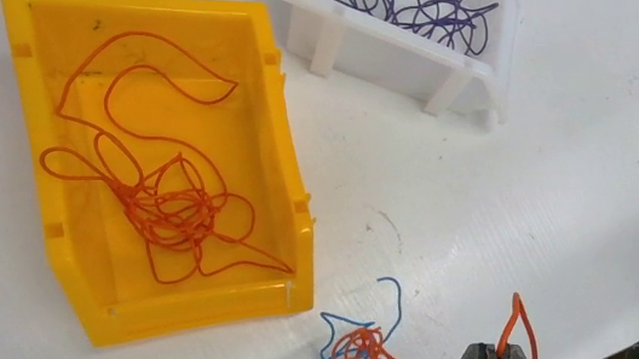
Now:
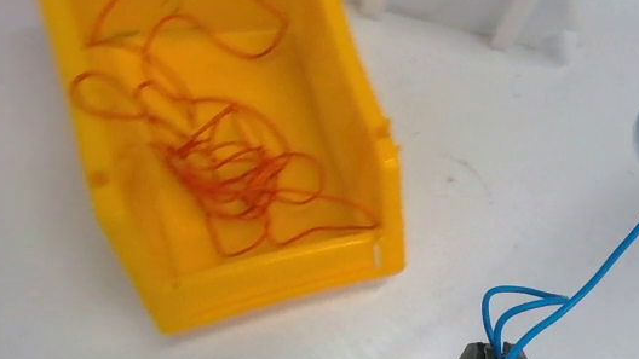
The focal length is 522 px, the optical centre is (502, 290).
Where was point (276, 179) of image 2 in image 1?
[212, 218]
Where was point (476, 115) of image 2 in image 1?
[401, 172]
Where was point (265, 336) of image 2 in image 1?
[186, 350]
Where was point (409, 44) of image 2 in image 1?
[350, 102]
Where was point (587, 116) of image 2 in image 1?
[501, 182]
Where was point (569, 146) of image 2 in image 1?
[480, 208]
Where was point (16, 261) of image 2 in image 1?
out of view
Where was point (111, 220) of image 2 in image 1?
[62, 264]
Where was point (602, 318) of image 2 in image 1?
out of view
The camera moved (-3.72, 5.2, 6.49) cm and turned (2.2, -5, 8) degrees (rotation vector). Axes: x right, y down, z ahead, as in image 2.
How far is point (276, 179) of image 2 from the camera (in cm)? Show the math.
In image 1: (212, 218)
Lens distortion: small
Without the rotation = (212, 218) rotated by (-2.2, 5, -8) degrees = (264, 277)
Disparity in y = 277 − 179 = 98 px
Pixels from centre = 277 − 290 = -13 px
Depth = (focal length × move down − pixels from centre × move ahead) ÷ disparity = (522 × 5.2 − (-13) × 6.49) ÷ 98 = (2714.4 − (-84.37)) ÷ 98 = 2798.77 ÷ 98 = 28.6 cm
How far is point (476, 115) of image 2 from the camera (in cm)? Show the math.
In image 1: (401, 172)
Lens distortion: small
Without the rotation = (401, 172) rotated by (-2.2, 5, -8) degrees = (434, 206)
Disparity in y = 206 − 115 = 91 px
Pixels from centre = 206 − 290 = -84 px
Depth = (focal length × move down − pixels from centre × move ahead) ÷ disparity = (522 × 5.2 − (-84) × 6.49) ÷ 91 = (2714.4 − (-545.16)) ÷ 91 = 3259.56 ÷ 91 = 35.8 cm
